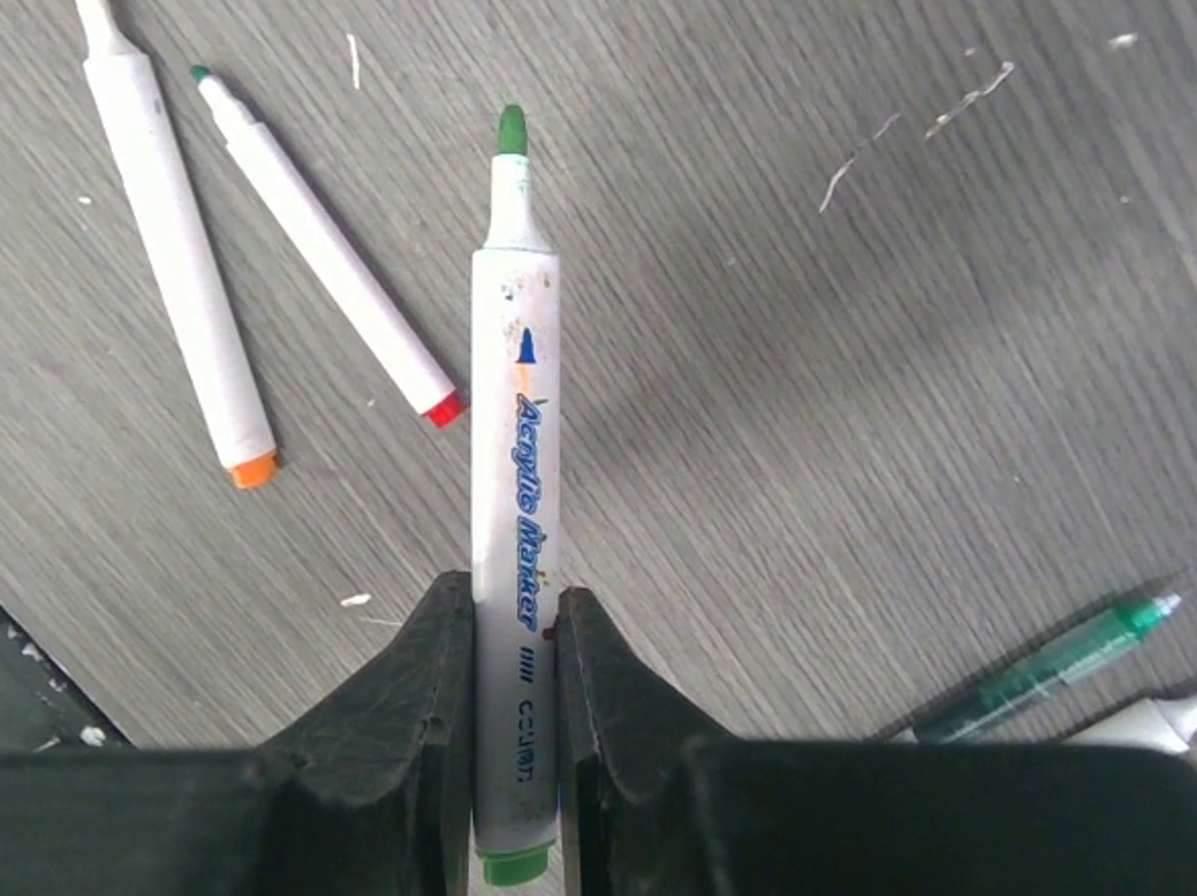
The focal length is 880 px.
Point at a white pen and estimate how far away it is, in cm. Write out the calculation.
Pixel: (339, 268)
Edge pixels: (194, 67), (450, 420)
Size in the image = √((450 - 194)² + (420 - 67)²) = 436 px
Actual size ≈ 8.7 cm
Distance = focal length × actual size / size in the image = 880 × 8.7 / 436 = 17.6 cm
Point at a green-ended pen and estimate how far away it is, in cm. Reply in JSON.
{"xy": [1098, 643], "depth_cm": 18.6}
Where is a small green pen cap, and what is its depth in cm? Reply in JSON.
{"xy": [512, 866], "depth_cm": 11.9}
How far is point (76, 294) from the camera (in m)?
0.202
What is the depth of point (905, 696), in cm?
20.8
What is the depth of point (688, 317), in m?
0.180
